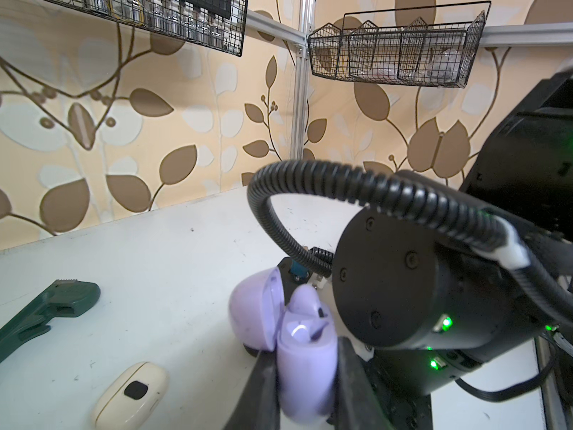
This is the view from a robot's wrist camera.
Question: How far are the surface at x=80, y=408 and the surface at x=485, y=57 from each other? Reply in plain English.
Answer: The real-world distance between the surface at x=80, y=408 and the surface at x=485, y=57 is approximately 84.8 cm.

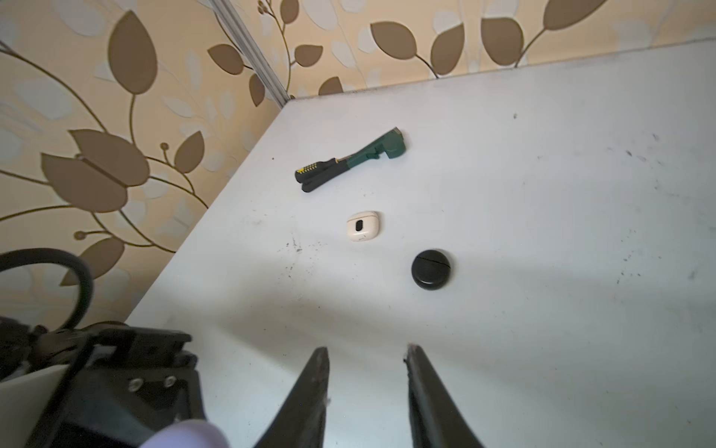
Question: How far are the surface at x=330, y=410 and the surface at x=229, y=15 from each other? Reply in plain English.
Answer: The real-world distance between the surface at x=330, y=410 and the surface at x=229, y=15 is approximately 85.9 cm.

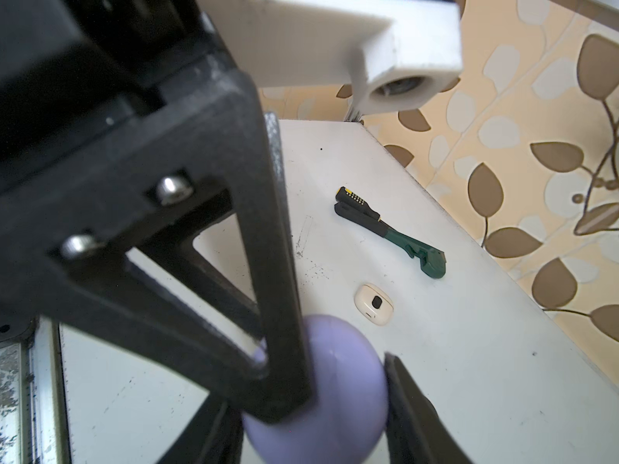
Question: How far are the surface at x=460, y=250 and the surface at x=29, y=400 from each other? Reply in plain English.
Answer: The real-world distance between the surface at x=460, y=250 and the surface at x=29, y=400 is approximately 64.9 cm.

